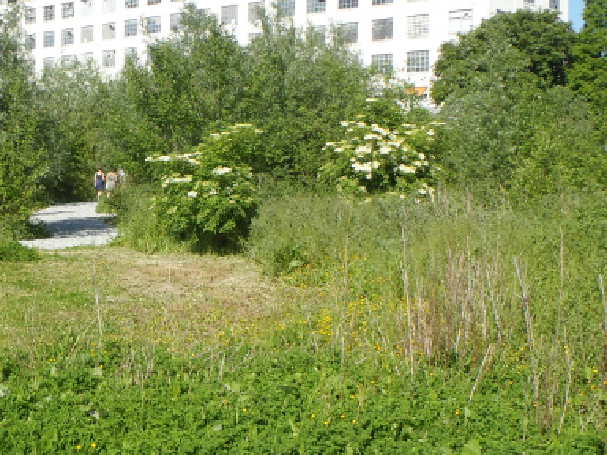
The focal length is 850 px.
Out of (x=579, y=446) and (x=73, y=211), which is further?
(x=73, y=211)

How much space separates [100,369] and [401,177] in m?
10.8

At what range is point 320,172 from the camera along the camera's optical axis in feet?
57.4

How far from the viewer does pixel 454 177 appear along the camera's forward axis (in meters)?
16.8

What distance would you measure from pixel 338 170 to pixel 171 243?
3504 millimetres

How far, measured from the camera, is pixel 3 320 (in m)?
8.55

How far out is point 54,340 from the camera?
674cm

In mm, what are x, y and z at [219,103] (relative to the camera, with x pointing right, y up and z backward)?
(-1849, 2755, -18762)

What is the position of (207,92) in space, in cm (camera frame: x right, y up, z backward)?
(-216, 304, -1900)

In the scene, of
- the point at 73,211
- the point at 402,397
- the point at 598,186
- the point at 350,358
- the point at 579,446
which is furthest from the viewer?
the point at 73,211

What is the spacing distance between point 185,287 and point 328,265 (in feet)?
6.55

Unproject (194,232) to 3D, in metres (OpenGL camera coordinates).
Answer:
(-2.06, -0.09, -16.03)

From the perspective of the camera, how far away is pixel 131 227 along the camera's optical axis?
17.5m

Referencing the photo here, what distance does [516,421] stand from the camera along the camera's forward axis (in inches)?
196

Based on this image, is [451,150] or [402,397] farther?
[451,150]

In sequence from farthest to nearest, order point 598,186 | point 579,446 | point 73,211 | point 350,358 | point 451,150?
point 73,211 → point 451,150 → point 598,186 → point 350,358 → point 579,446

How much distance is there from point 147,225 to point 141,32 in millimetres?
53139

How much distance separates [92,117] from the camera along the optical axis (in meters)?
35.2

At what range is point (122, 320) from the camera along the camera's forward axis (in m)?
8.85

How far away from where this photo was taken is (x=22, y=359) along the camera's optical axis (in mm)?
6379

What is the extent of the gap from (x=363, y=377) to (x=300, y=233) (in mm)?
7266

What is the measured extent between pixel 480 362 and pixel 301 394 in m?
1.38

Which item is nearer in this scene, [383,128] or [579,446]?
[579,446]
